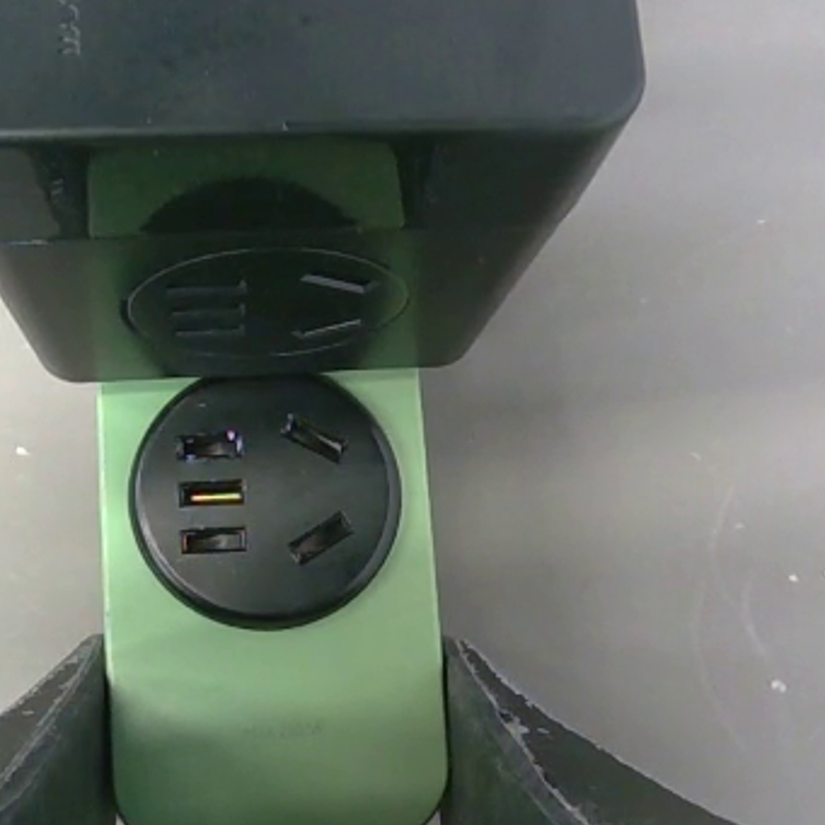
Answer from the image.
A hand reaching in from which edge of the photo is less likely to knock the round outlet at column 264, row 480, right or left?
Right.
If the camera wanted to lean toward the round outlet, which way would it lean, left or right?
Left.
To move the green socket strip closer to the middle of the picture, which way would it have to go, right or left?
Right.
